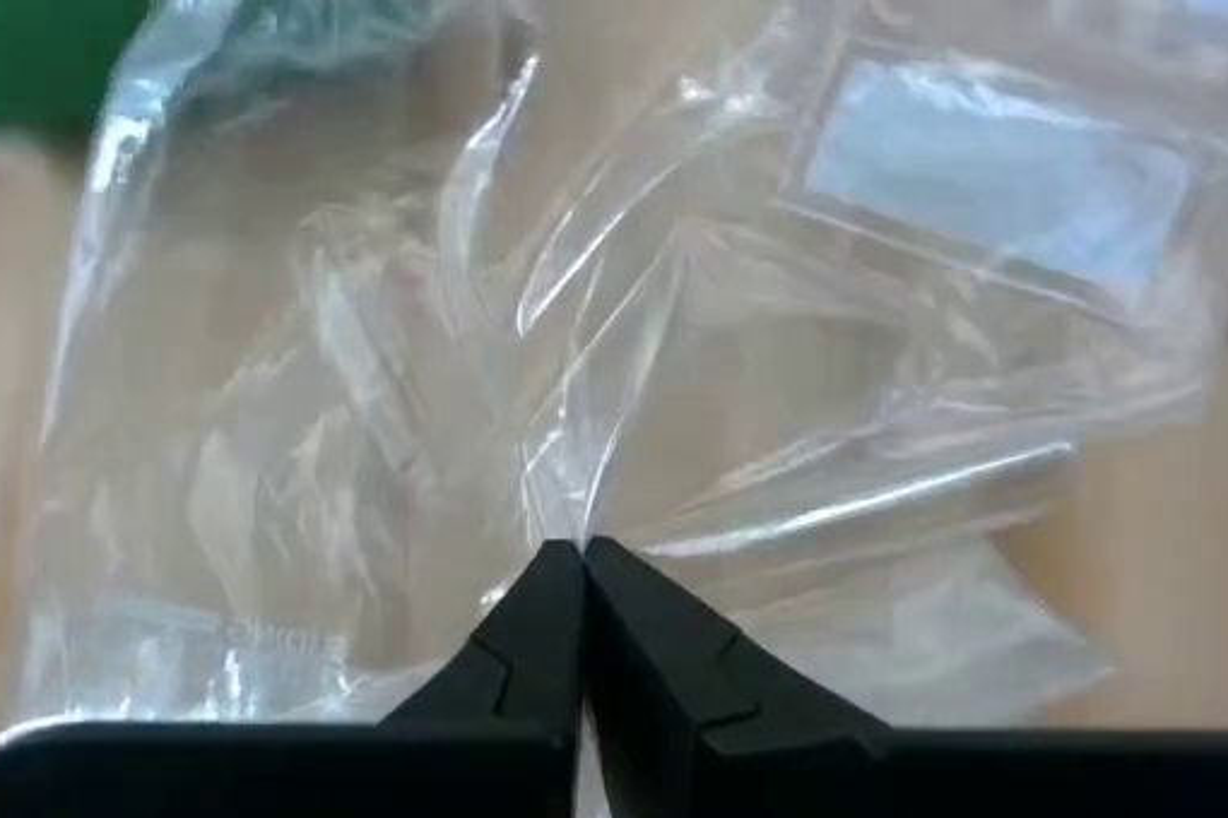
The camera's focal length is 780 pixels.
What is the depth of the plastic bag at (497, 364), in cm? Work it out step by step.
True size ~ 29.1 cm
Edges: (56, 364), (1212, 364)
Size in the image = 1212 - 56 = 1156 px
Distance from the camera = focal length * true size / size in the image = 780 * 29.1 / 1156 = 19.6 cm
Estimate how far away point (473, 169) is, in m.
0.201
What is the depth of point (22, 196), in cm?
20.0
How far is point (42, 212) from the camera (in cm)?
19.9
